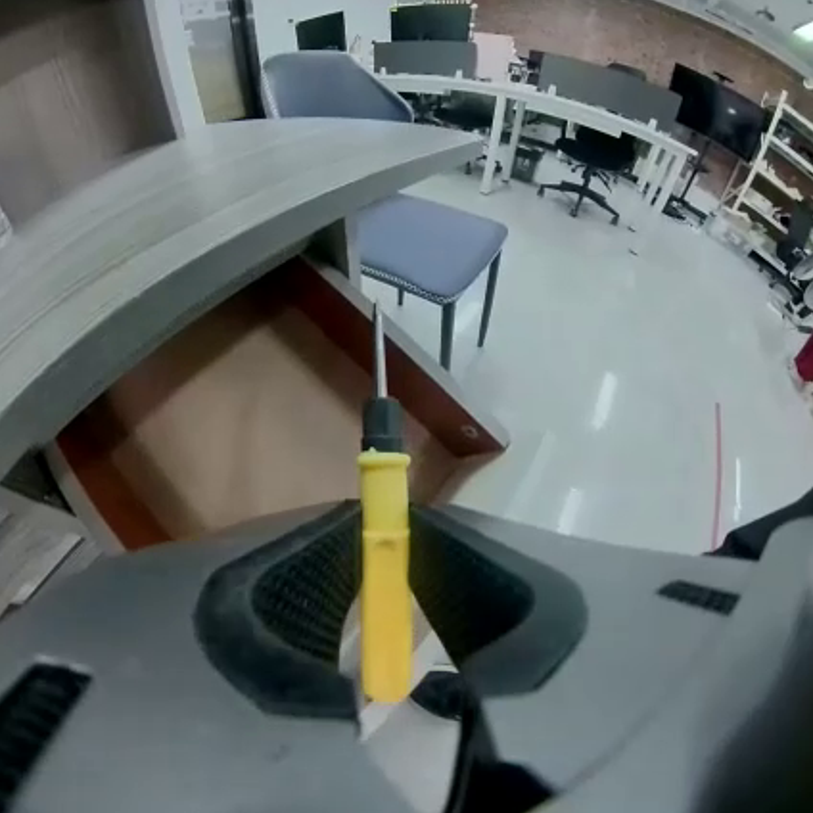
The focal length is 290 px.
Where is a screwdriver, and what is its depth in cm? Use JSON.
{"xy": [380, 480], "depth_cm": 10.2}
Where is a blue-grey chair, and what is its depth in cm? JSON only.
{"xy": [418, 242], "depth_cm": 63.4}
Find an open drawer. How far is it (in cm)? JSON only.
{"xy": [213, 440], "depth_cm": 17.7}
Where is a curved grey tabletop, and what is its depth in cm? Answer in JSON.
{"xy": [152, 234], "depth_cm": 7.6}
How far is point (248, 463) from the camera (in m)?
0.180
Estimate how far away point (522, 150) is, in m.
1.967
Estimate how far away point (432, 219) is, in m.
0.701
